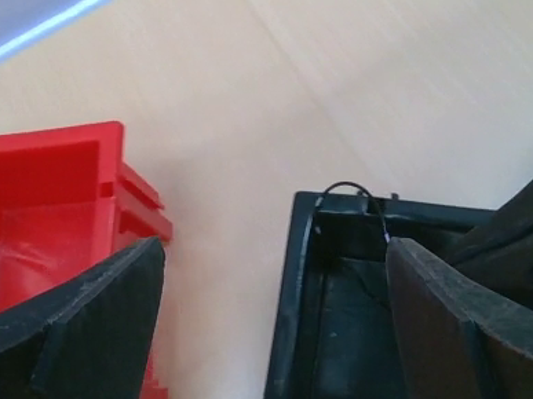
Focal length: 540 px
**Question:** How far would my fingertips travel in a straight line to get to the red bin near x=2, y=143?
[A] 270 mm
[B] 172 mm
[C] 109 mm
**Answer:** B

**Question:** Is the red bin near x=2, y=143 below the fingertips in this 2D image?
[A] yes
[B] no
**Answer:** B

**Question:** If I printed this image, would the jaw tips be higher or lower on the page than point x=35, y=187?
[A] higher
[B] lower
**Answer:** B

